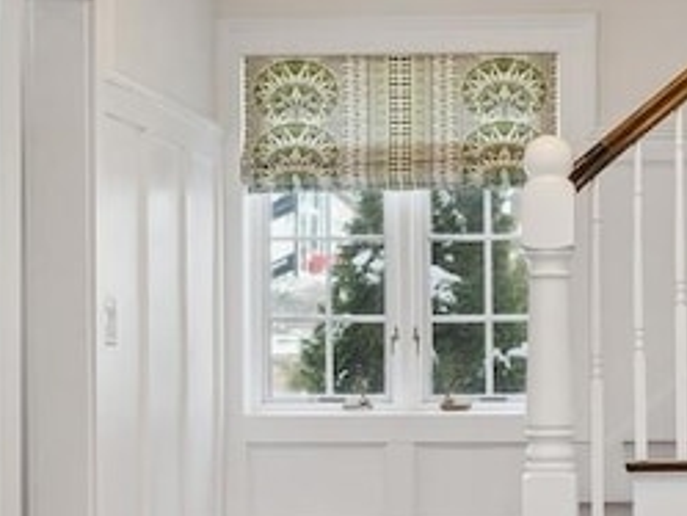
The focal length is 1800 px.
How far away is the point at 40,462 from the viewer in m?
4.52

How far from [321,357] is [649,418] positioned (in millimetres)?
1163

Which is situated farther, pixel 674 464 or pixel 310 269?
pixel 310 269

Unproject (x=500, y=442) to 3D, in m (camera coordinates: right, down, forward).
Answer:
(0.52, 0.62, 6.00)

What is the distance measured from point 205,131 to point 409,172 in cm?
69

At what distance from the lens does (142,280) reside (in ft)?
16.5

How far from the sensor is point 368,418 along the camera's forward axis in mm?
6087

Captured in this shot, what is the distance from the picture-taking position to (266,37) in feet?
20.1

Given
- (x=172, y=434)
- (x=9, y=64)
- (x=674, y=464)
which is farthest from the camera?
(x=172, y=434)

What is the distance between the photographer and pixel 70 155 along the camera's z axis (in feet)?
14.9

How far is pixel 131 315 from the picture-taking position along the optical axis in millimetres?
4944

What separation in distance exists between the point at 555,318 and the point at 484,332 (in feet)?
5.61

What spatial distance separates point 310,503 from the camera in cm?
611

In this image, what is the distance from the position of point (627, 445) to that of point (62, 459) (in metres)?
1.92

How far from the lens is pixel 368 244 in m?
6.24

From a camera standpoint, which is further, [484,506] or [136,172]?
[484,506]

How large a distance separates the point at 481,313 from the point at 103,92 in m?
1.93

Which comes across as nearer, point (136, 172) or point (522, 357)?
point (136, 172)

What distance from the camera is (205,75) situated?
6.03 m

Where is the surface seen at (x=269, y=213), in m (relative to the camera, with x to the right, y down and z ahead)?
(-0.25, -0.15, 6.29)

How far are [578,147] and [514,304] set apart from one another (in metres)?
0.60

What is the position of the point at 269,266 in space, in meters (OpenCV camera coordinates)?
(-0.25, 0.03, 6.27)

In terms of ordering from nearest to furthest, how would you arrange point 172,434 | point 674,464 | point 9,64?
point 9,64 → point 674,464 → point 172,434
